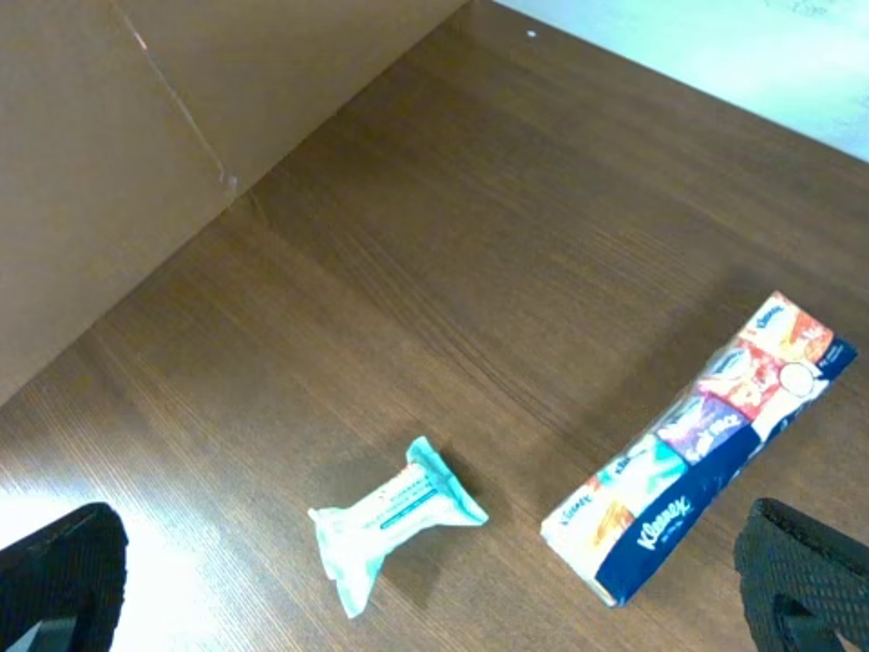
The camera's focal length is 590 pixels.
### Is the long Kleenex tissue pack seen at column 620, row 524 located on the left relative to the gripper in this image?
no

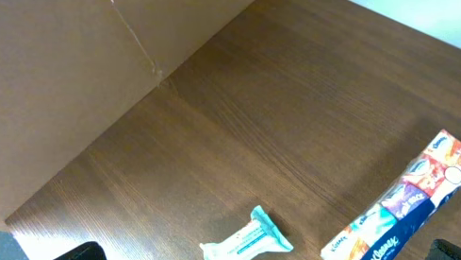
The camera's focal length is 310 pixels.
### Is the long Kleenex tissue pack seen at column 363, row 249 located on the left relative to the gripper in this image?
no

